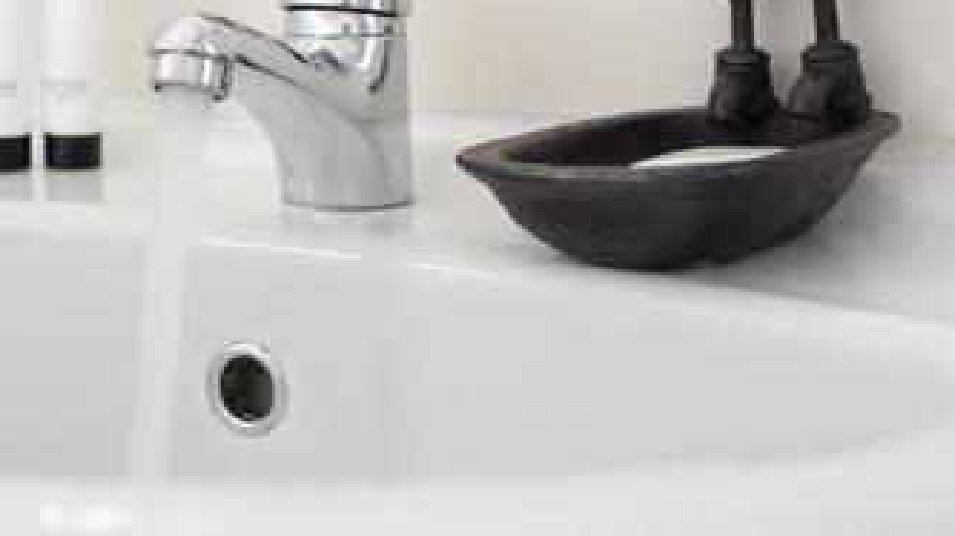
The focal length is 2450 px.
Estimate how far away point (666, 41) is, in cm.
93.3
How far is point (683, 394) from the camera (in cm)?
78.2
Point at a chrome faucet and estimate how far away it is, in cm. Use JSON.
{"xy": [314, 55], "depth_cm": 89.7}
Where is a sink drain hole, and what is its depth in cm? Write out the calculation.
Pixel: (248, 388)
Edges: (236, 345), (259, 434)
Size in the image = sqrt((259 - 236)^2 + (434 - 345)^2) = 92 px
Physical size: about 3.3 cm
Depth = focal length * physical size / size in the image = 2450 * 3.3 / 92 = 87.9 cm
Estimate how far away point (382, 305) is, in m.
0.844
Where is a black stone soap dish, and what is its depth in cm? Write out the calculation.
Pixel: (712, 196)
Edges: (529, 230), (856, 75)
Size in the image = sqrt((856 - 529)^2 + (230 - 75)^2) = 362 px
Physical size: about 11.8 cm
Depth = focal length * physical size / size in the image = 2450 * 11.8 / 362 = 79.9 cm
